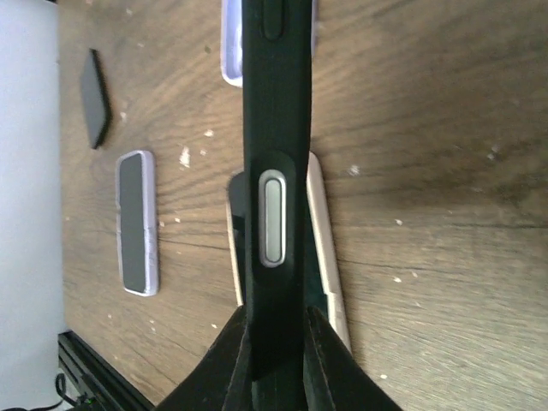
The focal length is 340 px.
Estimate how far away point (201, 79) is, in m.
0.28
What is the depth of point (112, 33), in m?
0.43
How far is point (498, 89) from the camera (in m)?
0.13
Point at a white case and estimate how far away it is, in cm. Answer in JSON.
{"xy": [147, 158], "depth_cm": 34.0}
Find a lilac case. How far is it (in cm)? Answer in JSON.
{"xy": [231, 26], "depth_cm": 23.8}
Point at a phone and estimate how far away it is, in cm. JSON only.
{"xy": [135, 192], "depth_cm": 35.2}
